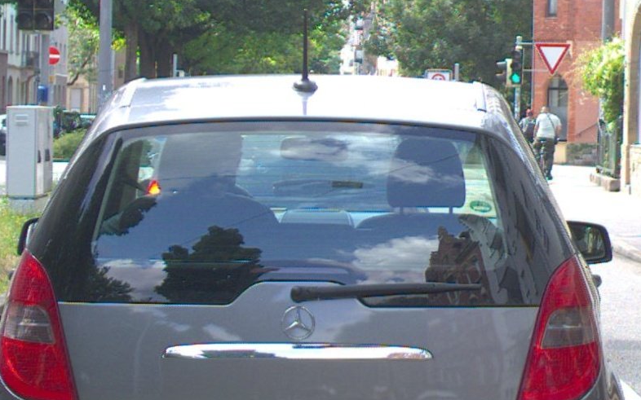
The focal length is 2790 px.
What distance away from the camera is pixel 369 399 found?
7.08 m

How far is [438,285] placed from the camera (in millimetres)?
7511

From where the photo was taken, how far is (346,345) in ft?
23.1

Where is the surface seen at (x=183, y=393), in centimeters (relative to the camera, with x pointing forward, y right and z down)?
(710, -34, 49)

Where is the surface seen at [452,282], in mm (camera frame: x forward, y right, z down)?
(7165, 337, 209)

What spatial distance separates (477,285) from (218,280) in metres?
0.70

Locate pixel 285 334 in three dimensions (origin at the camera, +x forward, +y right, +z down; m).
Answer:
(7.07, -0.09, 0.34)

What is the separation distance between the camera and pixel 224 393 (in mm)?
7035

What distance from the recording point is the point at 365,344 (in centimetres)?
703

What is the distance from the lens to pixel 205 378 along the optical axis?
23.1ft

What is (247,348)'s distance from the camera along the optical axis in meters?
7.03

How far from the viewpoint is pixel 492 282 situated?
7.17 metres

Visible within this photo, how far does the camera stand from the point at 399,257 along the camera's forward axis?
7.51 metres
